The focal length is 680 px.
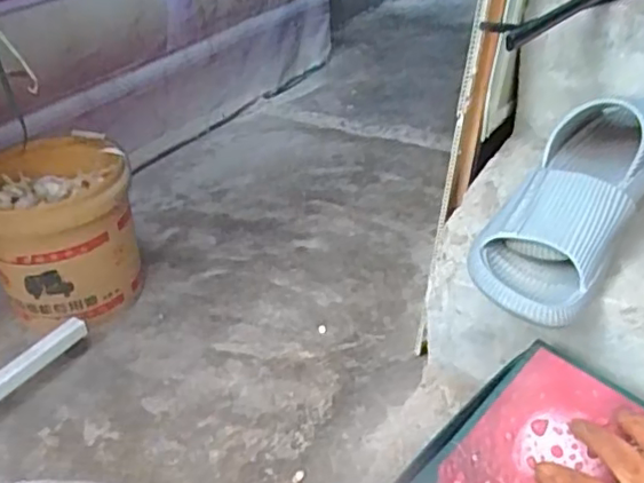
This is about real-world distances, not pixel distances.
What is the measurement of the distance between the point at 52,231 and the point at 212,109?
772mm

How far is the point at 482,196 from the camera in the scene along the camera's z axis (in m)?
0.723

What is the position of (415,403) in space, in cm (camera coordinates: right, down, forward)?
(10.1, 17.4, 73.4)

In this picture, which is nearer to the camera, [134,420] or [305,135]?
[134,420]

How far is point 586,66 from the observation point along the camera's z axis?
726 mm

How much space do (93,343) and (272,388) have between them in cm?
31.9

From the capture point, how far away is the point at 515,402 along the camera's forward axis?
0.572m

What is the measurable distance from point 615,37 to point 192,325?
76.2 cm

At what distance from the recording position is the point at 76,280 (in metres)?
1.086

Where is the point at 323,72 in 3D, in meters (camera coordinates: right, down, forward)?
(0.004, -0.495, 2.006)

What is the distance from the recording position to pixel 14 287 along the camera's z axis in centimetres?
107.4

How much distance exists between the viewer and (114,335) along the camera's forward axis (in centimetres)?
111.7

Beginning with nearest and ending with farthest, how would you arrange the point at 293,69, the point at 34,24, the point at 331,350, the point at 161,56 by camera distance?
the point at 331,350 < the point at 34,24 < the point at 161,56 < the point at 293,69

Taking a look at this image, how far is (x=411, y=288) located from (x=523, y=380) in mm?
568

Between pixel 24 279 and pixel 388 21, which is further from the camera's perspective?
pixel 388 21

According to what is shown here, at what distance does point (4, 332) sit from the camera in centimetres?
115.7

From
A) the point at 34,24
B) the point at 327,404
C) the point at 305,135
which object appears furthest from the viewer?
the point at 305,135

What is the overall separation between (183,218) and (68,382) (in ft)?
1.523

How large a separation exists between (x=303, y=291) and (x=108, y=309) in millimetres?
328

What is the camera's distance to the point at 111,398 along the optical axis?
1.004m

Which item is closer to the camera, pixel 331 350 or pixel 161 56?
pixel 331 350

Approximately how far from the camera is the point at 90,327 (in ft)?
3.712

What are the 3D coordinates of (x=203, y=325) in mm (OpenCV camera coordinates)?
(-196, 139, 1132)
